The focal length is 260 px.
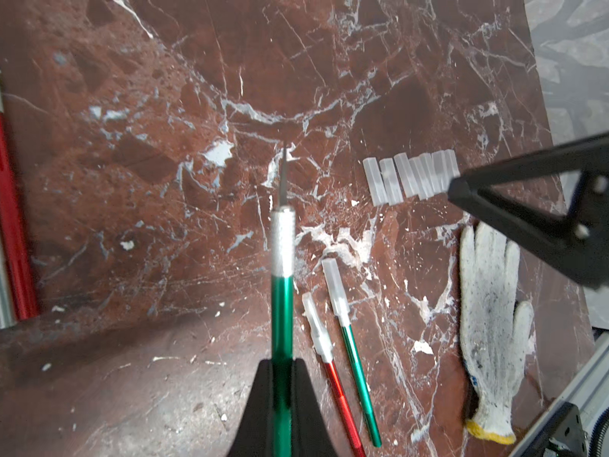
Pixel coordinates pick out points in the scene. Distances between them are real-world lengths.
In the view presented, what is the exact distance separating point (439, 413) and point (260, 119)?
297 mm

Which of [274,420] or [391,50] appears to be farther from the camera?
[391,50]

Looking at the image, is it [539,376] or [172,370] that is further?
[539,376]

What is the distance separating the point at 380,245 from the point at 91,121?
0.226m

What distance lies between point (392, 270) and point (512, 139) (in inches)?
11.91

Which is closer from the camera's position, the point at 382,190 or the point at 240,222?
the point at 240,222

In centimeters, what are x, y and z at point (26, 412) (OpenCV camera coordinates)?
(-13.1, 8.2, 10.9)

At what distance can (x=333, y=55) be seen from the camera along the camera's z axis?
0.231 metres

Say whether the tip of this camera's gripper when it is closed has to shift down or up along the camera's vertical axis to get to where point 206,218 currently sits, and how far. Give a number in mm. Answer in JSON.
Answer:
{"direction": "up", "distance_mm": 56}

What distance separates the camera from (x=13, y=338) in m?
0.108

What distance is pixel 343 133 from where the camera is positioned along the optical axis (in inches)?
9.01

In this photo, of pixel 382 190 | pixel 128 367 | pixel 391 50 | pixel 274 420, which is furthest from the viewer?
pixel 391 50

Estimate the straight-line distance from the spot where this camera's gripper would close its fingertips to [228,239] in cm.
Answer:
9.4

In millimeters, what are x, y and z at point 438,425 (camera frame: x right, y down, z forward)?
(125, 174, 254)

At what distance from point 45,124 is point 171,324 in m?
0.121

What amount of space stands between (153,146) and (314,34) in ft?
0.545

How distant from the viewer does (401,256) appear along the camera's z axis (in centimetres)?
25.1

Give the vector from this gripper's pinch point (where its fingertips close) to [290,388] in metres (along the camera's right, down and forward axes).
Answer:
(0.004, 0.000, -0.010)

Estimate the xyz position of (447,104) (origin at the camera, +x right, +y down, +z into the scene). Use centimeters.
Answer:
(16.5, -13.6, 31.7)

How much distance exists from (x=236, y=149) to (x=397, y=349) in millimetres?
210

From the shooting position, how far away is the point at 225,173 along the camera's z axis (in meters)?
0.170

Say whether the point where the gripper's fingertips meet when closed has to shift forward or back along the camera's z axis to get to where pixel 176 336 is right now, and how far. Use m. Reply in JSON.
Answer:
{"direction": "forward", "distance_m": 0.050}

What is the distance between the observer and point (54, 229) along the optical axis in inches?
4.72

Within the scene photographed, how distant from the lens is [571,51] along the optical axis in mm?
489

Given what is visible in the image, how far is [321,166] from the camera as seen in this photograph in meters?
0.212

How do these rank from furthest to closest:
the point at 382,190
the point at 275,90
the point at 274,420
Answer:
1. the point at 382,190
2. the point at 275,90
3. the point at 274,420

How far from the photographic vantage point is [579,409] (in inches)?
15.97
